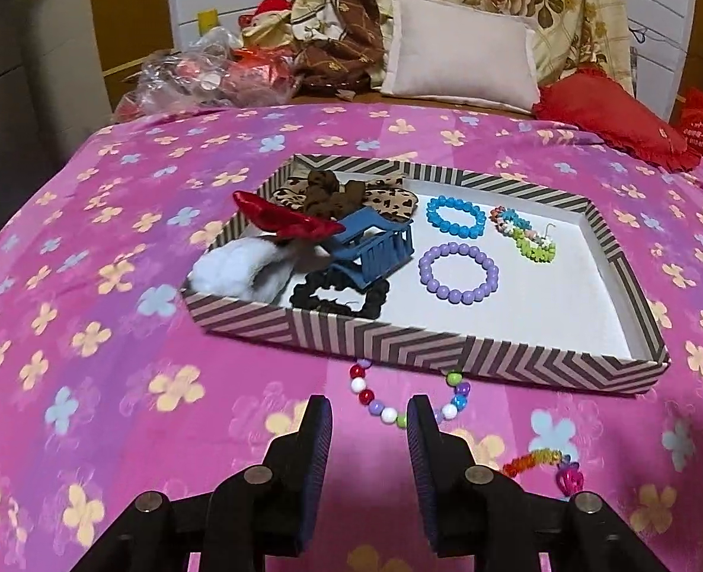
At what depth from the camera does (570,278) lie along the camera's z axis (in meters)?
0.283

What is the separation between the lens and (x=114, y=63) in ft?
3.042

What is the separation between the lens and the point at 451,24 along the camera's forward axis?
762mm

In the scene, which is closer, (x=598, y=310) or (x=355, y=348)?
(x=355, y=348)

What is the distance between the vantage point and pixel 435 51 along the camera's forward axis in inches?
29.99

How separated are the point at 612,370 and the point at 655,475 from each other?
88 millimetres

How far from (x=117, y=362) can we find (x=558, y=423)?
1.048 feet

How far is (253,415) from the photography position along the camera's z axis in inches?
8.22

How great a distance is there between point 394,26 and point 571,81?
48.4 cm

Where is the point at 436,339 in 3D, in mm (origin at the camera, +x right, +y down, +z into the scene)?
(46, 29, 193)

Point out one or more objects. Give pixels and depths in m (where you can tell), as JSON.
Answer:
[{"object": "purple bead bracelet", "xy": [458, 273]}, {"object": "multicoloured bead bracelet", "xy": [406, 398]}, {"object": "bright charm bracelet", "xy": [546, 463]}, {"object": "red cushion", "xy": [617, 116], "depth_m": 0.579}, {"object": "striped shallow tray", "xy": [418, 350], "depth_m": 0.204}]

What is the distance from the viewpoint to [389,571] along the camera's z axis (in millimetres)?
141

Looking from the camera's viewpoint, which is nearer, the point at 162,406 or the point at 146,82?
the point at 162,406

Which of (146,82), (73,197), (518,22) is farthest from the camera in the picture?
(518,22)

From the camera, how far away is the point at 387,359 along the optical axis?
0.714 feet

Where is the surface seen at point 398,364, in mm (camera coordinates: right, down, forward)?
(31, 51, 232)

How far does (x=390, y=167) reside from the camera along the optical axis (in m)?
0.368

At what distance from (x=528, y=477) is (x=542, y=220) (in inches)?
10.79
